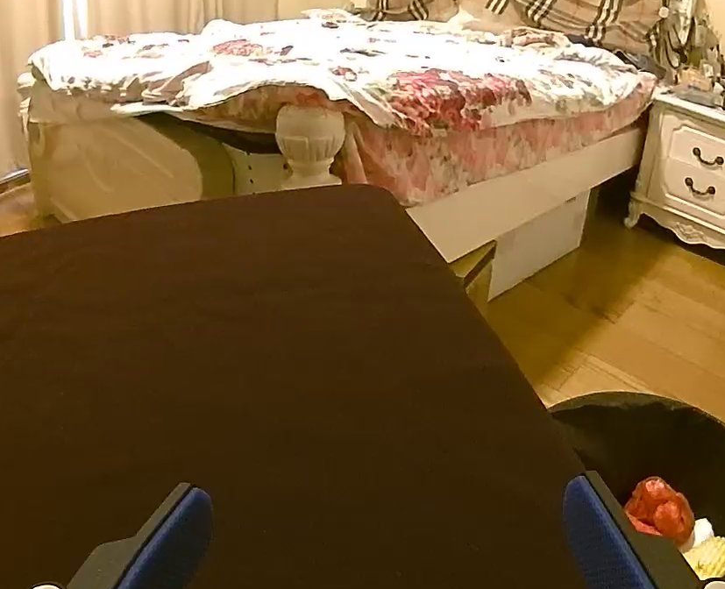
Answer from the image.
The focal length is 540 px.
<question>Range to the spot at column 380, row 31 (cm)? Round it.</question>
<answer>That's 189 cm.</answer>
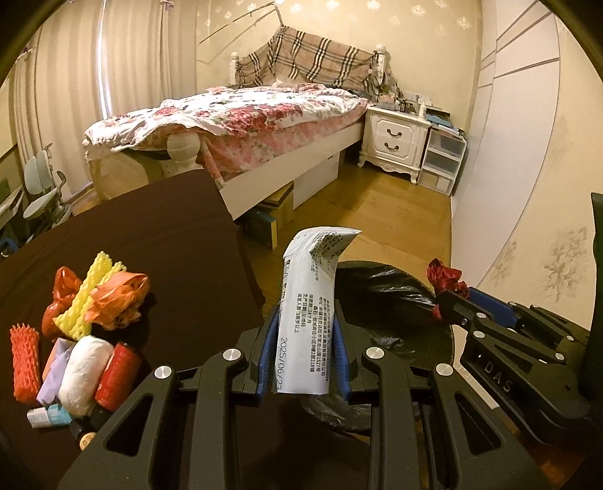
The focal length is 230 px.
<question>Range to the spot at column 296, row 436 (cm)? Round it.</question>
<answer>That's 10 cm.</answer>
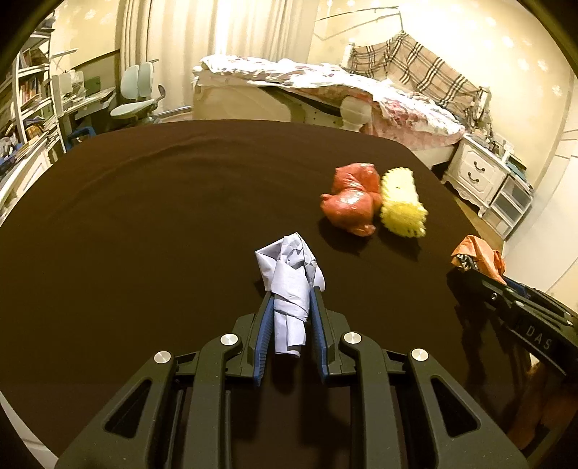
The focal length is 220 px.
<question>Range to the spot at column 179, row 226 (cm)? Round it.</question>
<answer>That's 17 cm.</answer>
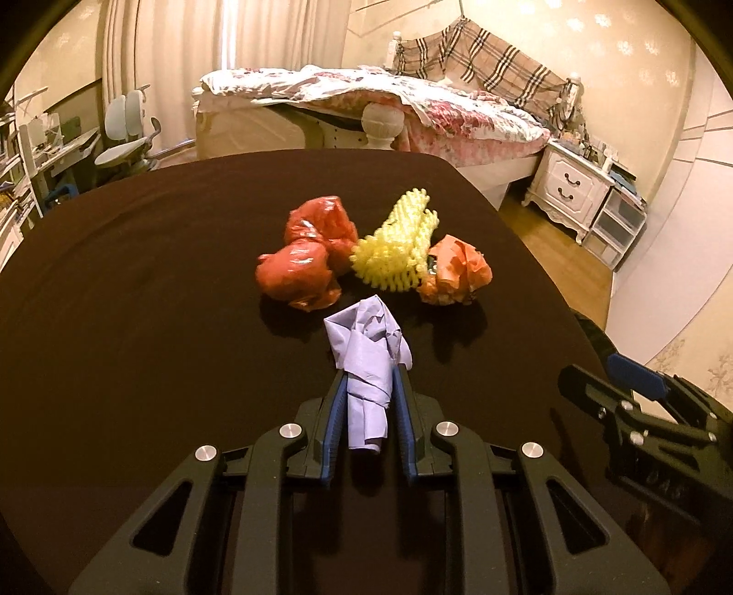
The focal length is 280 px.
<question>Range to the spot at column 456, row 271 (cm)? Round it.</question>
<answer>That's 15 cm.</answer>
